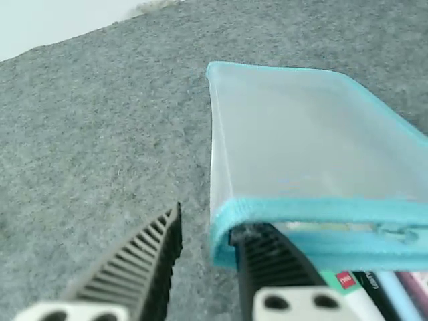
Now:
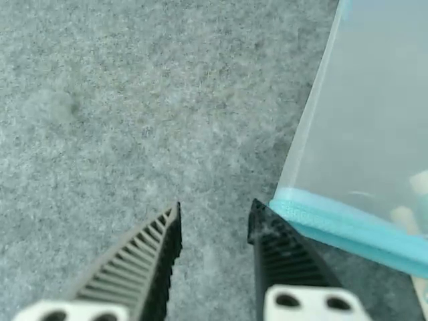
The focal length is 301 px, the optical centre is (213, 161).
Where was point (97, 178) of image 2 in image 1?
[21, 285]
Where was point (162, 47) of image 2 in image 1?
[80, 161]
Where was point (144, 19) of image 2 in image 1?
[64, 143]
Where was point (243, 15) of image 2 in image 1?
[144, 126]
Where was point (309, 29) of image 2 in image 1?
[193, 128]
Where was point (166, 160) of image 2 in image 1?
[86, 254]
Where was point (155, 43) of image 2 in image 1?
[74, 159]
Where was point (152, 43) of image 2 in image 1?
[71, 159]
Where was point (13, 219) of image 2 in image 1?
out of view
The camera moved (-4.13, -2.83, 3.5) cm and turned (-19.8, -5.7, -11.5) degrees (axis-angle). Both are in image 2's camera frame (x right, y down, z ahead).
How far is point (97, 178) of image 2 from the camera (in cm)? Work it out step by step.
Match in image 1: (21, 285)
Lens distortion: small
Without the rotation = (21, 285) rotated by (19.8, 5.7, 11.5) degrees = (61, 139)
Parallax in y = 139 - 178 = -39 px
Pixels from centre = 139 - 161 = -22 px
Depth = (focal length * move down - pixels from centre * move ahead) / parallax = (301 * (-2.83) - (-22) * 3.5) / (-39) = (-851.83 - (-77)) / (-39) = -774.83 / (-39) = 19.9 cm
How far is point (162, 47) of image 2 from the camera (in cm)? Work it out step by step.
Match in image 1: (80, 161)
Lens distortion: small
Without the rotation = (80, 161) rotated by (19.8, 5.7, 11.5) degrees = (119, 30)
Parallax in x = 119 - 162 = -43 px
Pixels from centre = 119 - 213 = -94 px
Depth = (focal length * move right - pixels from centre * move ahead) / parallax = (301 * (-4.13) - (-94) * 3.5) / (-43) = (-1243.13 - (-329)) / (-43) = -914.13 / (-43) = 21.3 cm
